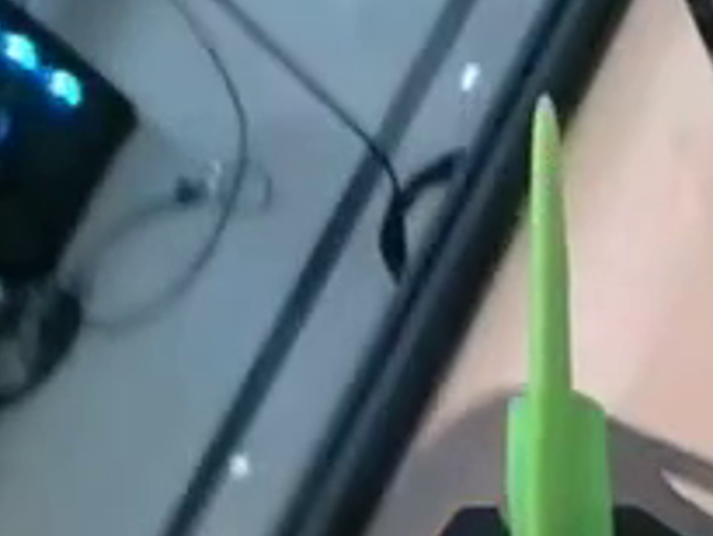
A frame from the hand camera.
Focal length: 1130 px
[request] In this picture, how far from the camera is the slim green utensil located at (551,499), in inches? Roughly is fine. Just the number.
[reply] 3
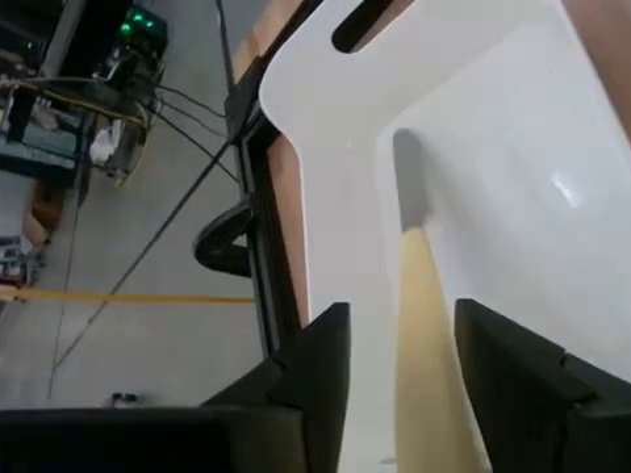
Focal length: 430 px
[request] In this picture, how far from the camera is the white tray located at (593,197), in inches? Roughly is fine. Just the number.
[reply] 5
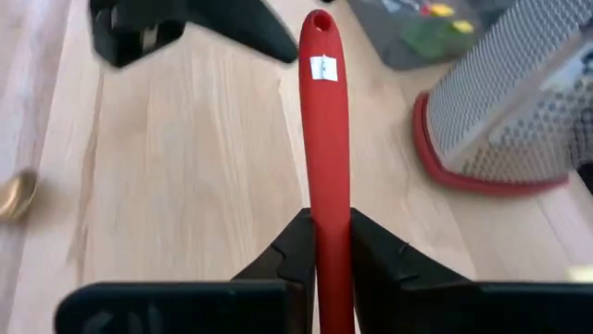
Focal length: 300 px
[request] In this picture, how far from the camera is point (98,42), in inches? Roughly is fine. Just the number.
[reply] 6
